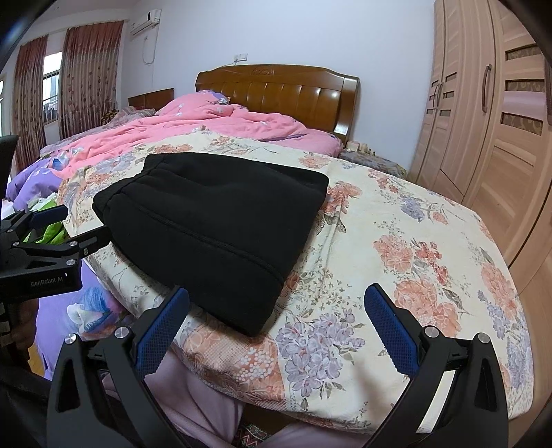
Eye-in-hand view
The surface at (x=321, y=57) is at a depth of 1.398 m.
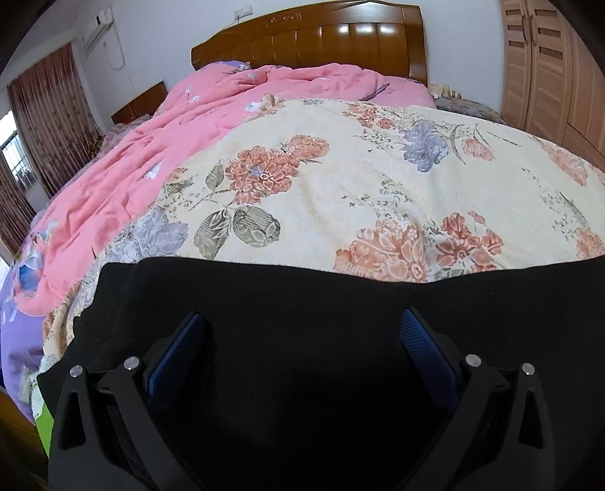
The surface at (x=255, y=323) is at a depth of 0.103 m.
